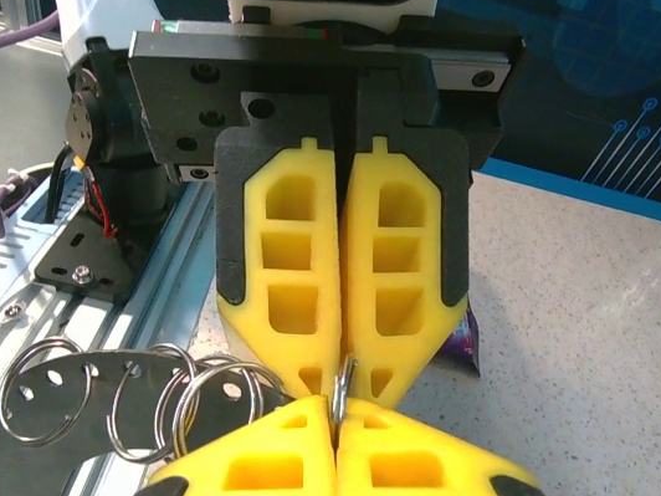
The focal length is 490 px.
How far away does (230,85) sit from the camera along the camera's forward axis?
0.12m

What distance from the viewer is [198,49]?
0.367ft

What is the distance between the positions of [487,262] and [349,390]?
445 millimetres

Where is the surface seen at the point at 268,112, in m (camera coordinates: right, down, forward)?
(-0.015, -0.033, 0.117)

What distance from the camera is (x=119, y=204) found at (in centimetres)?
37.9

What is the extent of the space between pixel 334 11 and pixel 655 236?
27.31 inches

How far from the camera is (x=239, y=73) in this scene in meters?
0.11

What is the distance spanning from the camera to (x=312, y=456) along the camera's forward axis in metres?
0.07

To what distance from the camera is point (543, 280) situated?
20.34 inches

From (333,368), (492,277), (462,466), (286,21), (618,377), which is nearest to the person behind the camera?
(462,466)

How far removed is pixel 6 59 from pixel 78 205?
0.30 meters

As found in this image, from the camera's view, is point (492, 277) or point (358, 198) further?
point (492, 277)

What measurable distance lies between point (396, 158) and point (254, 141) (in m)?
0.03

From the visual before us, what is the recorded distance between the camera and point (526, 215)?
0.61 metres

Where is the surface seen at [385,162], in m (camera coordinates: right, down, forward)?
(0.012, -0.019, 0.109)

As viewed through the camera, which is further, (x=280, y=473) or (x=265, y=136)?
(x=265, y=136)

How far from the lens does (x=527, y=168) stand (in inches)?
28.75

